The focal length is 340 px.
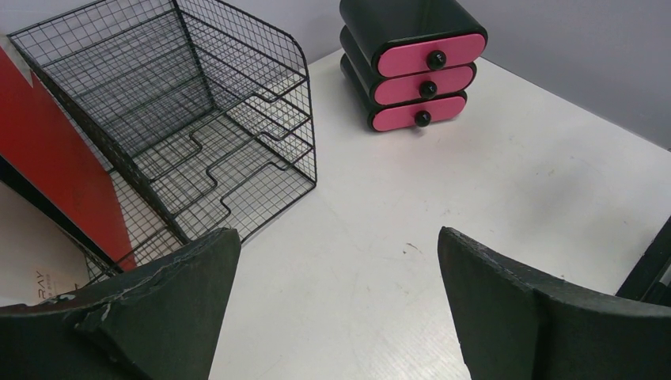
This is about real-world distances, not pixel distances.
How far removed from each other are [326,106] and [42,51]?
445 millimetres

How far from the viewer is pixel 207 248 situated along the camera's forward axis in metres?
0.116

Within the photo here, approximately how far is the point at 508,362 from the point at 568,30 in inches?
33.02

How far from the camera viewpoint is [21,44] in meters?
0.433

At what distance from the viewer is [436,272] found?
485mm

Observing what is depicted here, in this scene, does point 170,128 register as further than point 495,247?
Yes

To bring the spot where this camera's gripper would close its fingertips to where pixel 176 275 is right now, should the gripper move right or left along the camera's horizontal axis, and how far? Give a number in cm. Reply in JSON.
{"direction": "left", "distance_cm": 4.4}

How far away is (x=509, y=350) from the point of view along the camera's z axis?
86 mm

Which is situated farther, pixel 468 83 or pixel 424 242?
pixel 468 83

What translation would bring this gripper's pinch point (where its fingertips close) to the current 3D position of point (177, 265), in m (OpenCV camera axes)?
(-0.045, 0.002, -0.052)

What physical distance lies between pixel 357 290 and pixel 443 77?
0.378 m

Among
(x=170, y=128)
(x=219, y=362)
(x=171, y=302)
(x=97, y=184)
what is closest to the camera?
(x=171, y=302)

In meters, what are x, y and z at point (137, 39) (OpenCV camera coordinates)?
(-0.315, -0.239, 0.526)

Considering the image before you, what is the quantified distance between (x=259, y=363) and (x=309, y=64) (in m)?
0.626

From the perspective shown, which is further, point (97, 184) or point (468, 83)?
point (468, 83)

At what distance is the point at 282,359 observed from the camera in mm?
422

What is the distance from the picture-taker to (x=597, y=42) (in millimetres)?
673

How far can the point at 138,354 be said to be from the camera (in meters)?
0.077

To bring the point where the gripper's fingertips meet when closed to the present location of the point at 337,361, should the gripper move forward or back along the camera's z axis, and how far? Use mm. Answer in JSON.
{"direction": "forward", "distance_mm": 270}

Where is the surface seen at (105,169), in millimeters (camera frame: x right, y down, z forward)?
(-408, -42, 590)

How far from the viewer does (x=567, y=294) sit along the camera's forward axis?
76 millimetres

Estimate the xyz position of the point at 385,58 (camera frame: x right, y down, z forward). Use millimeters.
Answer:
(69, -205, 521)

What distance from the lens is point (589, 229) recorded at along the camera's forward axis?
0.520 meters

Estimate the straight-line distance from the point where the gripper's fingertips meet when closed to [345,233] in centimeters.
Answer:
37.9

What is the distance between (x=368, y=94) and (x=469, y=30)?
7.21 inches

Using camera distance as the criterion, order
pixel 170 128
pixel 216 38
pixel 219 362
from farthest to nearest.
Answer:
1. pixel 170 128
2. pixel 216 38
3. pixel 219 362
